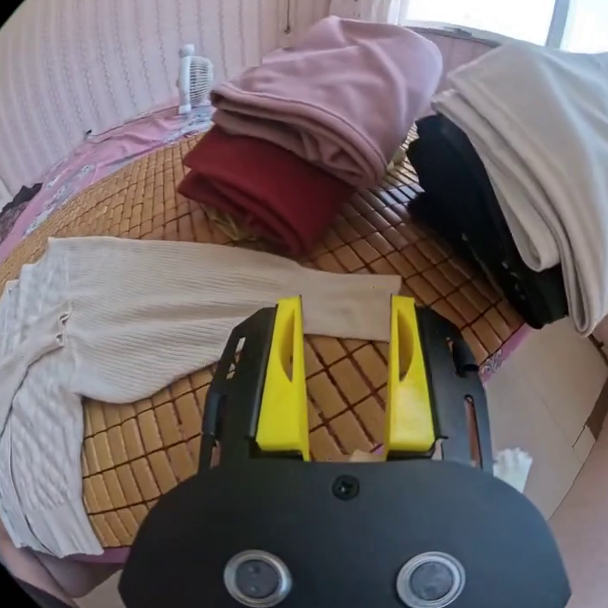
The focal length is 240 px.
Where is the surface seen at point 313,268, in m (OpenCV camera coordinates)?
(0.010, -0.038, 0.256)

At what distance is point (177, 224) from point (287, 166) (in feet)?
0.66

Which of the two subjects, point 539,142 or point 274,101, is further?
point 274,101

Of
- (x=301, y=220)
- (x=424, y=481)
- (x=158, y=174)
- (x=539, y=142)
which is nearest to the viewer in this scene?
(x=424, y=481)

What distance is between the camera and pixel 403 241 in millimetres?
264

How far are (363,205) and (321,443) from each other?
28.3 centimetres

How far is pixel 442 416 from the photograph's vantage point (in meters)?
0.06

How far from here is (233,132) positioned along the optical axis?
0.788 feet

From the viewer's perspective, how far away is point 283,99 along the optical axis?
0.619ft

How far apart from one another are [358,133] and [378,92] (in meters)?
0.07

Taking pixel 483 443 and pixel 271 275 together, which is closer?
pixel 483 443

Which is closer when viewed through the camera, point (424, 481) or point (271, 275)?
point (424, 481)

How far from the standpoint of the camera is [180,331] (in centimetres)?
22.8

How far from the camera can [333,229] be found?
0.28 meters

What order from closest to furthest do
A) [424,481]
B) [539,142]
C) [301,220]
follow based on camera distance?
[424,481] → [539,142] → [301,220]

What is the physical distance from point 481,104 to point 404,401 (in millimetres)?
198

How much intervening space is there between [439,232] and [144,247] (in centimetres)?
39.3

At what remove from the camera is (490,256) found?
172mm

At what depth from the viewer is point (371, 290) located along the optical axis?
23.1 centimetres

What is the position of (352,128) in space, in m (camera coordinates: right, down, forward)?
(0.037, -0.158, 0.183)

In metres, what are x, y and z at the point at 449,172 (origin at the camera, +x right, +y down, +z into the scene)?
(0.128, -0.121, 0.174)

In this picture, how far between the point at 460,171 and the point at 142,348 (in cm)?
34.4

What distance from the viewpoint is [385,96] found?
7.31 inches
